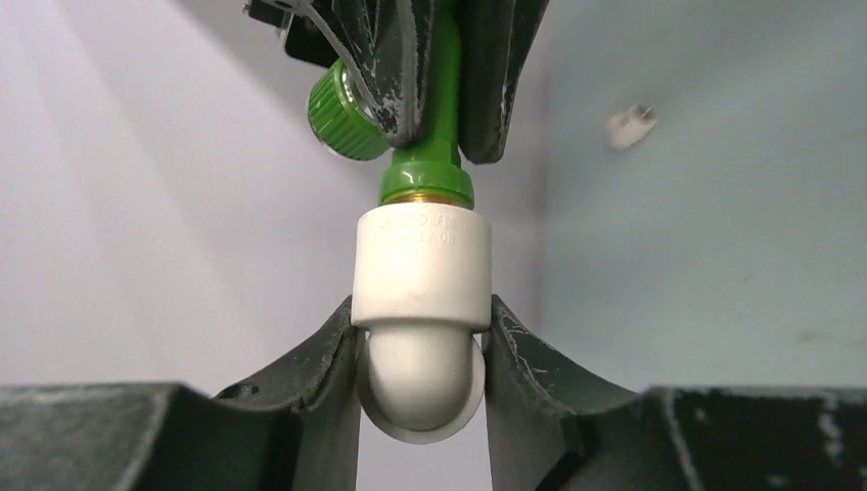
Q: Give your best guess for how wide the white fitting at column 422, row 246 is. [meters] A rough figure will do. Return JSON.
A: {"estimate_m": 0.03}
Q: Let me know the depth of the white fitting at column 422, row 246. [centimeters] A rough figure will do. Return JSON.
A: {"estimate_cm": 11}
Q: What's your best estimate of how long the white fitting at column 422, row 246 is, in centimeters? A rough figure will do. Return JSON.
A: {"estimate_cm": 6}
